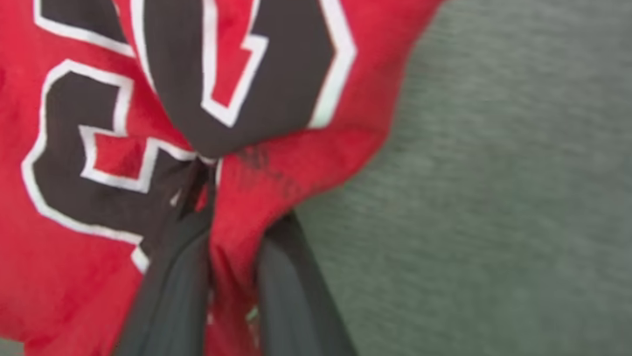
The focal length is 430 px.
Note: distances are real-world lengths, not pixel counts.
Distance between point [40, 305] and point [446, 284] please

~12.0 centimetres

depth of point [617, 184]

~12.4 centimetres

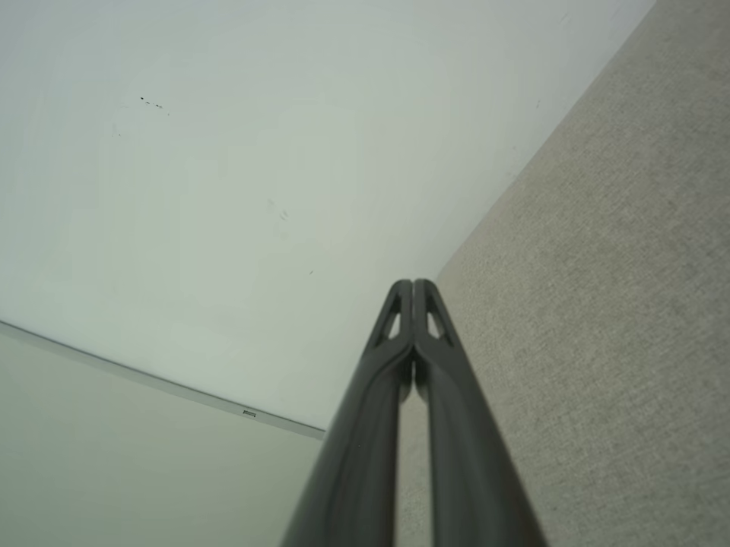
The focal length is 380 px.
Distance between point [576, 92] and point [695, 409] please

~51.2 centimetres

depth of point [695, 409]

~13.7 centimetres

